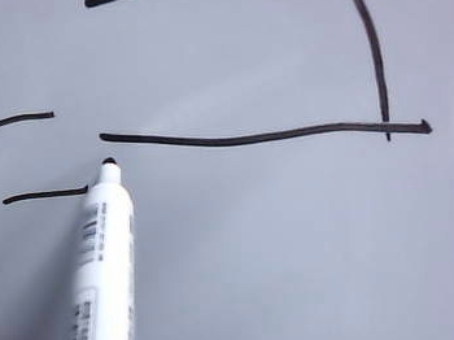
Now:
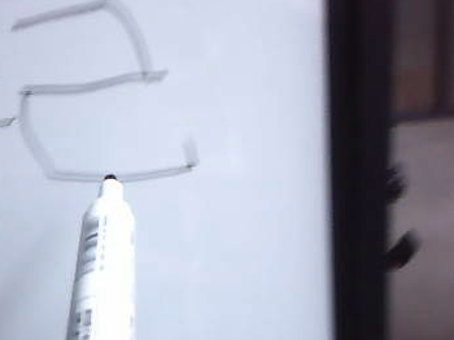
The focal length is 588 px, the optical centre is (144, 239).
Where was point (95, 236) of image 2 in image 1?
moved
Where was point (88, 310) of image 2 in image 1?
moved
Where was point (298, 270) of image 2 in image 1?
out of view
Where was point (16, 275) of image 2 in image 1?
out of view
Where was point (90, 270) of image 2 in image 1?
moved
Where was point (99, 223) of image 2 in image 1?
moved
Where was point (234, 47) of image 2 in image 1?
out of view
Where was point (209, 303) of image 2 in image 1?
out of view
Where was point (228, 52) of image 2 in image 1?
out of view
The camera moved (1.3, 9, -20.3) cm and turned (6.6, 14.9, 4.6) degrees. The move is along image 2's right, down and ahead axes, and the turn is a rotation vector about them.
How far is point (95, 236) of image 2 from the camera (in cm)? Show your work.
In image 1: it moved, so can't triangulate
Depth by eye ≈ 14.5 cm
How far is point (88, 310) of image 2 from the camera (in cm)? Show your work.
In image 1: it moved, so can't triangulate
Depth by eye ≈ 12.5 cm
